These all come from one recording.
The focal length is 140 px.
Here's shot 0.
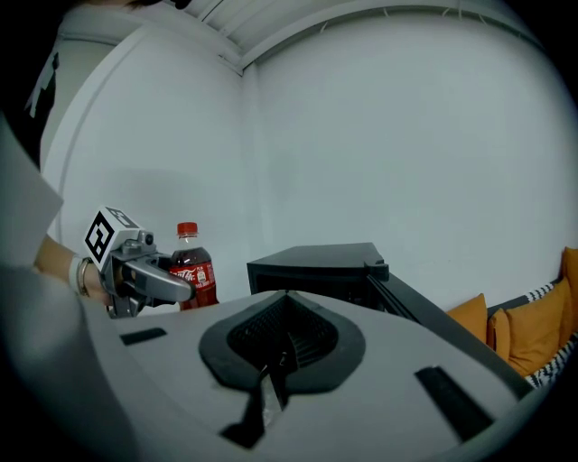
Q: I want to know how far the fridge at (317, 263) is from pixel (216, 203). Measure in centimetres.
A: Approximately 61.4 centimetres.
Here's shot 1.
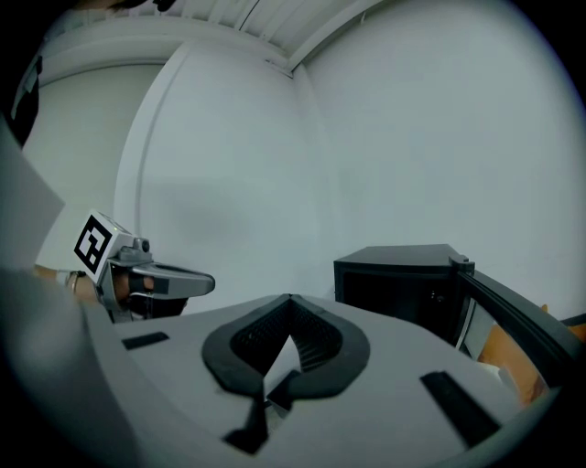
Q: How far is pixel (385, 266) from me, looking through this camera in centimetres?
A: Approximately 33.3 centimetres.
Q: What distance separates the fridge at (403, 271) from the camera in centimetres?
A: Approximately 29.5 centimetres.
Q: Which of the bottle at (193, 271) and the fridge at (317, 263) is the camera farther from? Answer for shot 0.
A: The fridge.
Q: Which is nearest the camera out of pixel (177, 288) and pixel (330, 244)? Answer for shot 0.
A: Pixel (177, 288).
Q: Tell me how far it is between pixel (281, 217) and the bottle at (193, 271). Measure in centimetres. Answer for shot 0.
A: Approximately 61.6 centimetres.
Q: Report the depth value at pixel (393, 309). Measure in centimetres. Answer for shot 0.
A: Approximately 12.7 centimetres.
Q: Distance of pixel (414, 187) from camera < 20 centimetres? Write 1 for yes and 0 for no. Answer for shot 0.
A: 0
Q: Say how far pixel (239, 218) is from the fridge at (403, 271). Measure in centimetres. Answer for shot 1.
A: Approximately 62.6 centimetres.
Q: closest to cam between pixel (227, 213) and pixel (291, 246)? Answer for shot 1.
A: Pixel (227, 213).
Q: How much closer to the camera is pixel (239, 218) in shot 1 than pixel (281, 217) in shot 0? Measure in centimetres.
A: 15.1 centimetres.
